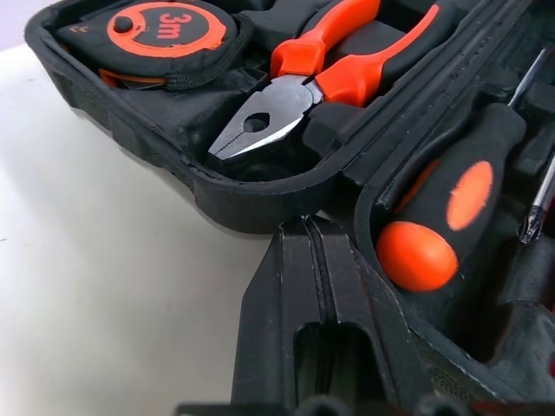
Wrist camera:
The orange-and-black tape measure at column 169, row 29 is how far from the camera in metres? Return JSON.
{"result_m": 0.13}

Give me the range from the camera to the spot at pixel column 238, row 103. I need it in metres. Return JSON.
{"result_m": 0.12}

What distance separates the spot at pixel column 531, row 314 from the spot at pixel column 111, row 166 in metres? Return JSON.
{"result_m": 0.14}

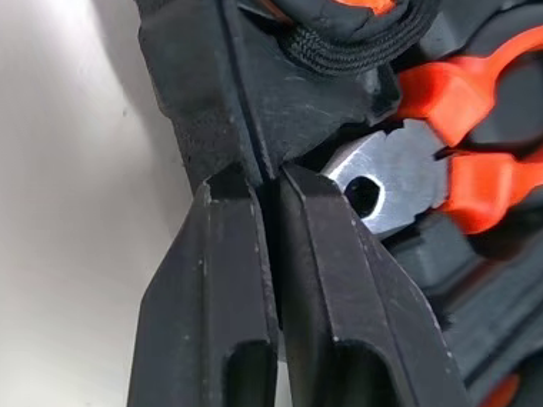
The spot at pixel column 342, row 52 is how far from the camera in metres? Return JSON.
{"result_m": 0.11}

Give me the range from the camera to the spot at pixel column 252, row 303. I need it in metres. Return JSON.
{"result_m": 0.07}

What distance separates the spot at pixel column 65, row 29 from the spot at pixel column 359, row 274 in metres? Return JSON.
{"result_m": 0.08}

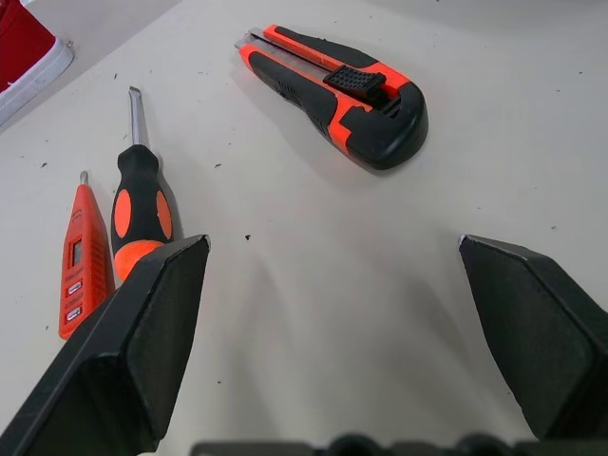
The knife at column 334, row 90 is how far from the camera in metres? Return JSON.
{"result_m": 0.15}

Give me the range from the camera to the spot at pixel column 275, row 308. I need it in metres. Return JSON.
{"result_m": 0.13}

What distance separates the spot at pixel column 320, row 197 from the knife at column 334, row 90 in metres? Return JSON.
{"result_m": 0.04}

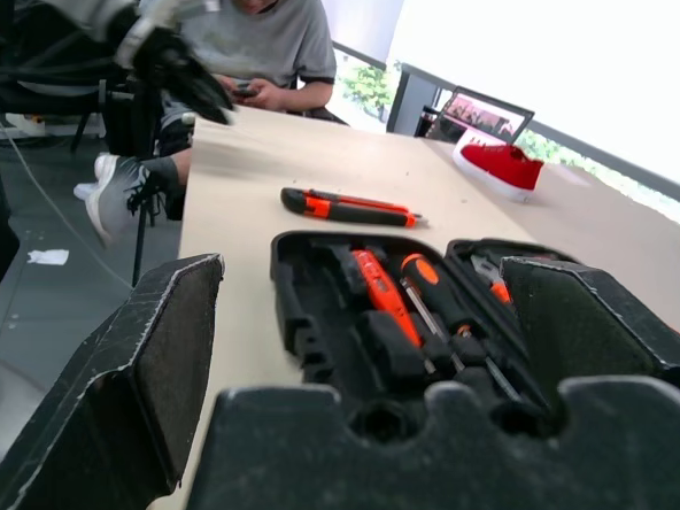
The spot at pixel column 140, row 451 is how far from the camera in metres? Return JSON.
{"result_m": 0.06}

Give me the range from the camera to the seated person at column 257, row 39. I need it in metres. Return JSON.
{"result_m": 1.11}

What distance separates the spot at pixel column 140, row 451 from the seated person at column 257, row 39 in metres? Return JSON.
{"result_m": 1.20}

